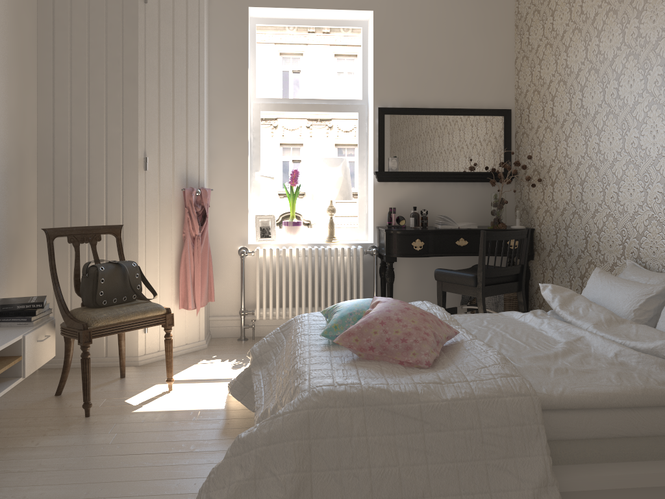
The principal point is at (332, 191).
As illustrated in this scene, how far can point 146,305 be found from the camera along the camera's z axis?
3.08 meters

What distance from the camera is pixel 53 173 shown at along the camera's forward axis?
3.55 m

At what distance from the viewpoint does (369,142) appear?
180 inches

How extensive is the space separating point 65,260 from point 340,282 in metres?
1.87

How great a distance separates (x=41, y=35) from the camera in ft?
11.6

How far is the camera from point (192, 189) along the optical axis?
12.6 ft

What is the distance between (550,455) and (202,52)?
10.7 feet

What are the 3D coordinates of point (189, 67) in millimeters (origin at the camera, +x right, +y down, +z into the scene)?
(-970, -847, 3898)

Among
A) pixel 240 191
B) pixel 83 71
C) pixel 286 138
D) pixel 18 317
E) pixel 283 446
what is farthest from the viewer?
pixel 286 138

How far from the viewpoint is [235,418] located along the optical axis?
276 centimetres

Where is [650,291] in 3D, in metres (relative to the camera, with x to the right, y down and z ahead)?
(1.36, 0.43, 2.45)

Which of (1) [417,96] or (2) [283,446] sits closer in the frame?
(2) [283,446]

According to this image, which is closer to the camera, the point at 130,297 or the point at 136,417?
the point at 136,417

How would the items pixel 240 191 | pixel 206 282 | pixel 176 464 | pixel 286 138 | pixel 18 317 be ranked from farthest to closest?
pixel 286 138
pixel 240 191
pixel 206 282
pixel 18 317
pixel 176 464

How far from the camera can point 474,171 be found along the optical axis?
441 centimetres

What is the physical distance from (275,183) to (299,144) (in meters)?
0.37

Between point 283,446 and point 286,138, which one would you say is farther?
point 286,138

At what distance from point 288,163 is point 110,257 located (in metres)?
1.58

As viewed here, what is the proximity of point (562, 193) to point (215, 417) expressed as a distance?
2.54 metres

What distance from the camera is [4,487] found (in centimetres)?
211

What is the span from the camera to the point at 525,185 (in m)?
4.32

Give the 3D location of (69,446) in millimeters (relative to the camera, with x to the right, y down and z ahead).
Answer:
(-1125, 1088, 2453)

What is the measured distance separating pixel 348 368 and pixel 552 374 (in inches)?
26.6
